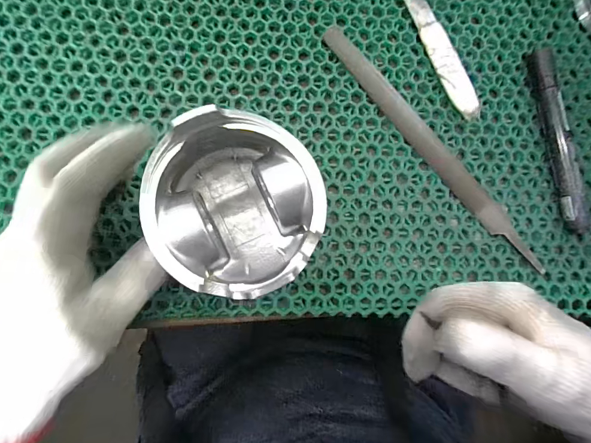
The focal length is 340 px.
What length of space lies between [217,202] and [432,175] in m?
0.165

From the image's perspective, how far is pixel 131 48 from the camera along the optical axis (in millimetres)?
247

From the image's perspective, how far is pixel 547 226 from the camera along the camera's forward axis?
26.6 centimetres

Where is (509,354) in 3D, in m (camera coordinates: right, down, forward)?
(0.098, 0.061, 0.153)

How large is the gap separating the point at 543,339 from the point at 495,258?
0.359 ft

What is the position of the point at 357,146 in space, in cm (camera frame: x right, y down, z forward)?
(4.8, -5.8, 25.8)

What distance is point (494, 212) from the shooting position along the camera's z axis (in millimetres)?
258

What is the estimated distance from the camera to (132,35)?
0.248 metres

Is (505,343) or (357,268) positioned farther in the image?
(357,268)

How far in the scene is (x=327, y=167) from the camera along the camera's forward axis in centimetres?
25.3

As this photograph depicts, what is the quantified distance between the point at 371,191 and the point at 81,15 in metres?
0.250

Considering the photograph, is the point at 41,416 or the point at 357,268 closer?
the point at 41,416

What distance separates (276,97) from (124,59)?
0.374ft

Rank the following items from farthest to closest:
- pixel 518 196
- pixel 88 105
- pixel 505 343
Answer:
pixel 518 196, pixel 88 105, pixel 505 343

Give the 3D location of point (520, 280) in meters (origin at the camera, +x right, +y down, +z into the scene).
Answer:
(0.175, 0.046, 0.260)

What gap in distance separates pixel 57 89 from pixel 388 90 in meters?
0.242

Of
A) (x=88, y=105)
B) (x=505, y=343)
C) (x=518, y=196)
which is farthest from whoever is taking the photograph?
(x=518, y=196)

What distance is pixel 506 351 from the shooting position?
153 mm

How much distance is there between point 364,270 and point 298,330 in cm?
17.6

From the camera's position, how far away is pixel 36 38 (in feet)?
0.788

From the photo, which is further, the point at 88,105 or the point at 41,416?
the point at 88,105

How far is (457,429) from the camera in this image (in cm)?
27.5

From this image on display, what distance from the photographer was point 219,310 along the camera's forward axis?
23.5 centimetres
